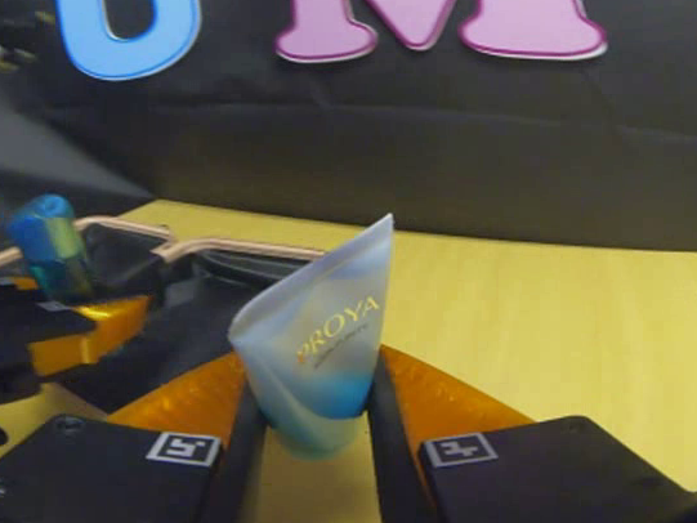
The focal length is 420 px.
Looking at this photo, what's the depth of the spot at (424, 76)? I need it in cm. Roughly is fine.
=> 41 centimeters.
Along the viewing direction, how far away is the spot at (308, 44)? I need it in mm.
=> 413 millimeters.
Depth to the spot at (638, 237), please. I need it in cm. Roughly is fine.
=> 46 centimeters.
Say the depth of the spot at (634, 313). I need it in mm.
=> 384 millimeters.
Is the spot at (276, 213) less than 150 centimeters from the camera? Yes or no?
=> Yes.
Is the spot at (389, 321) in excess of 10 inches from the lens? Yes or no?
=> Yes.
